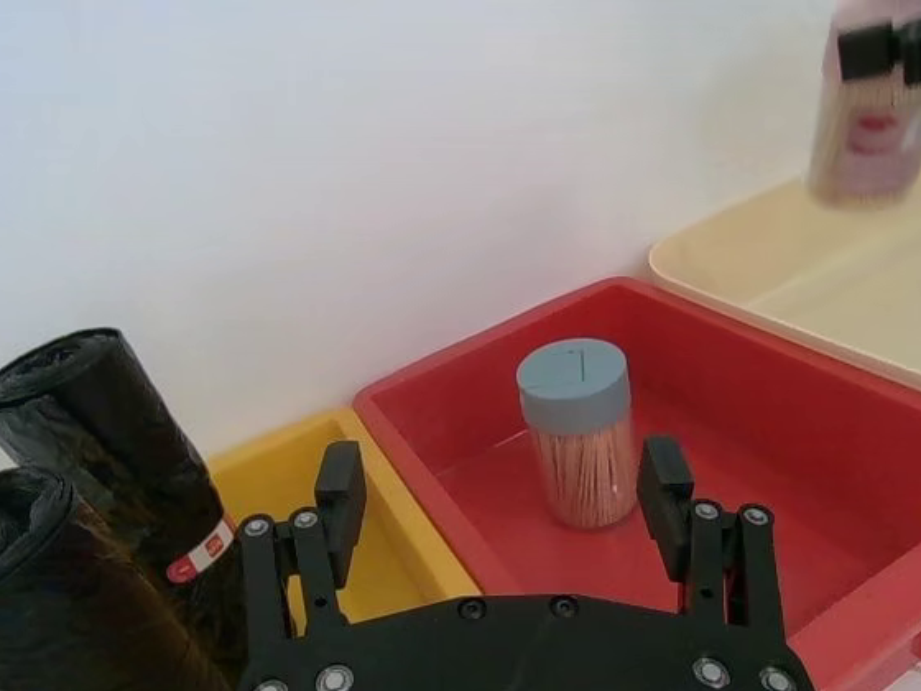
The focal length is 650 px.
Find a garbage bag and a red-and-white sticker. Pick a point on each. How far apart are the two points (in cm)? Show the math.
Garbage bag: pixel (58, 660), depth ≈ 14.0 cm
Red-and-white sticker: pixel (203, 555), depth ≈ 25.5 cm
Offset across the image ≈ 1.9 cm
Depth offset = 25.5 - 14.0 = 11.5 cm
Distance = √(offset across the image² + depth offset²) = √(1.9² + 11.5²) = 11.7 cm
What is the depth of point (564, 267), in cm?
39.2
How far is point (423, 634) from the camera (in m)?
0.11
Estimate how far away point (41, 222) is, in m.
0.26
